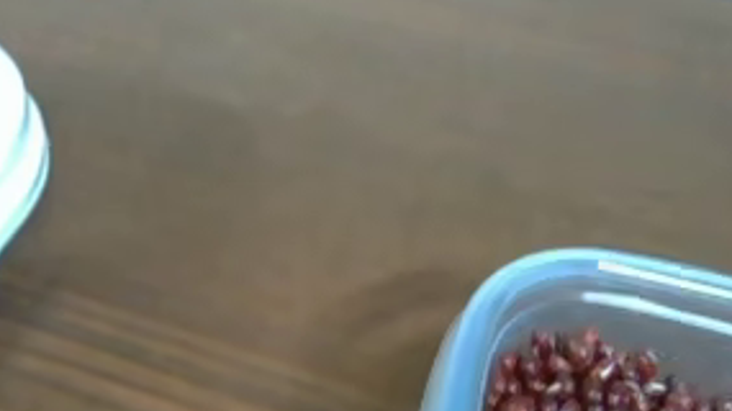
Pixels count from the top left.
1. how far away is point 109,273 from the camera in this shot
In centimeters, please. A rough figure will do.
29 cm
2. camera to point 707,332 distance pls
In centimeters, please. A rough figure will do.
21 cm
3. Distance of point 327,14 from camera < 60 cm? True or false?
true
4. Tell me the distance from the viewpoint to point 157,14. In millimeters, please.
424 mm
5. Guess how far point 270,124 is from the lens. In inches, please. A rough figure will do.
14 in
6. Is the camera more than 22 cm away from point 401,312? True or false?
true
